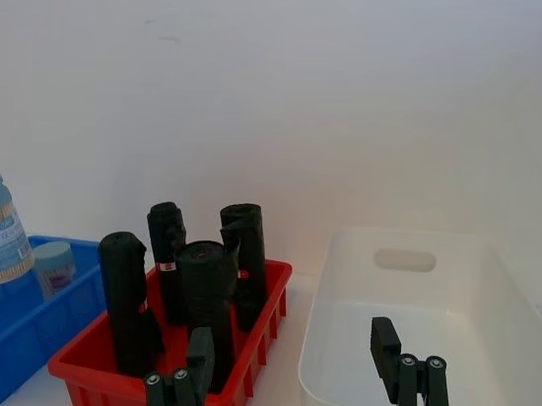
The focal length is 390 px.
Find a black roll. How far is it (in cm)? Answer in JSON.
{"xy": [137, 336], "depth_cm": 39.7}
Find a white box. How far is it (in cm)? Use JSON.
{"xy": [454, 304], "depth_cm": 51.0}
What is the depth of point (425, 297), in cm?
52.1
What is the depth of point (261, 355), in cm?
43.3
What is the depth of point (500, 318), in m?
0.413
